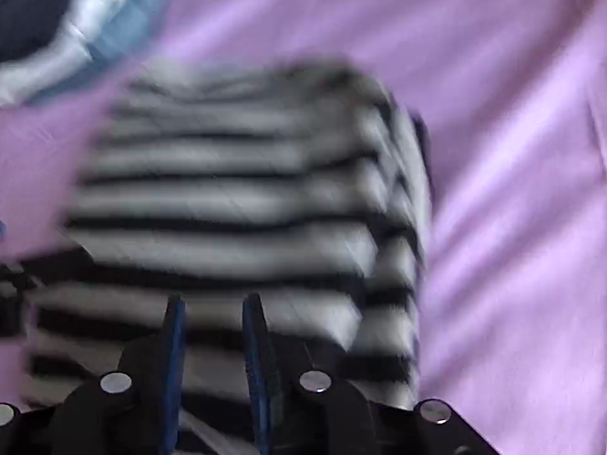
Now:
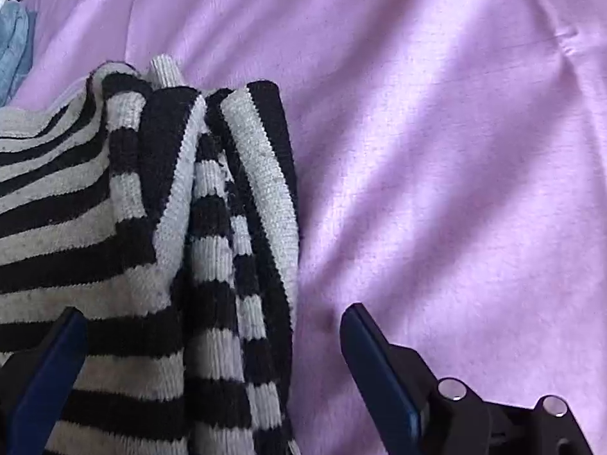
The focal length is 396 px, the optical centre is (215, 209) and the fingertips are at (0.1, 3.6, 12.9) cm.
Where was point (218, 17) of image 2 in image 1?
[374, 58]
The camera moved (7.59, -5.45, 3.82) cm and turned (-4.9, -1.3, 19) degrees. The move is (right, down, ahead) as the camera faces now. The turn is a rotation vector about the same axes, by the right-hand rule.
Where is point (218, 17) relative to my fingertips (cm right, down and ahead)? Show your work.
In image 1: (374, 58)
Lens distortion: too large to triangulate
Depth by eye ≈ 21.1 cm
Right of the camera ≈ 0.2 cm
Down from the camera ≈ -11.2 cm
From the fingertips = (right, down, depth) - fingertips = (0.2, -11.2, 21.1) - (0.1, 3.6, 12.9) = (0.1, -14.8, 8.2) cm
Would the fingertips close on that exact spot? no
